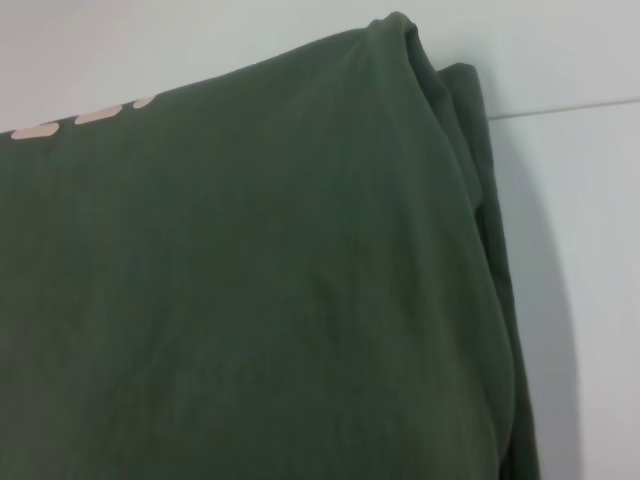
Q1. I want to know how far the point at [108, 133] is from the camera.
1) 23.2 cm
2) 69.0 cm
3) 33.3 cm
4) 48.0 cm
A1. 3) 33.3 cm

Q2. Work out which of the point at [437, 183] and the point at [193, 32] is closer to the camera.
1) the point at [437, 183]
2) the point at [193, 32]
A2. 1) the point at [437, 183]

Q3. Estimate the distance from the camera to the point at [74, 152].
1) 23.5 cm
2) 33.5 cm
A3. 2) 33.5 cm

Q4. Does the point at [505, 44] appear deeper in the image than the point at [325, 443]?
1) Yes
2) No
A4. 1) Yes

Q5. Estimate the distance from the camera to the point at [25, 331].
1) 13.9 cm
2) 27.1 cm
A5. 2) 27.1 cm

